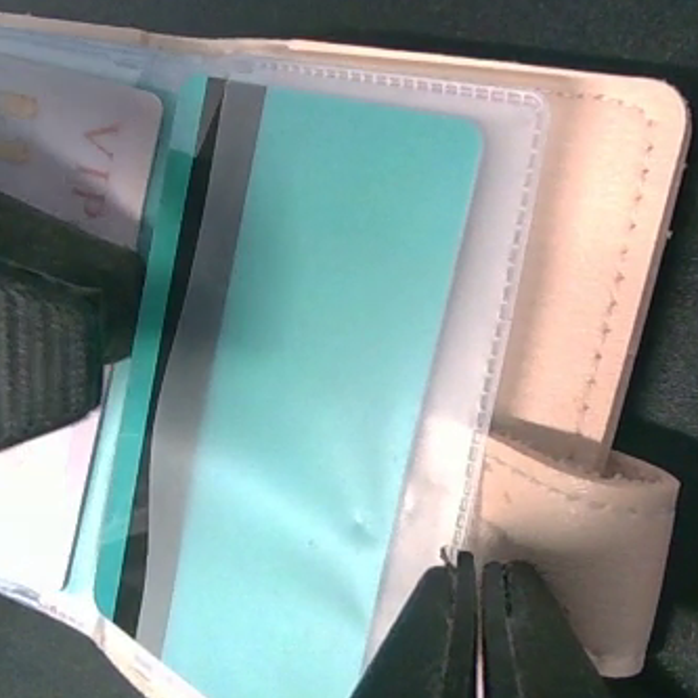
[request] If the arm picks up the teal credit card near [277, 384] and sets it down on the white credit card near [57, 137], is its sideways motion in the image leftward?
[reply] yes
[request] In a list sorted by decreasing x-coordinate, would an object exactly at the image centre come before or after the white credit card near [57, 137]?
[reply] before
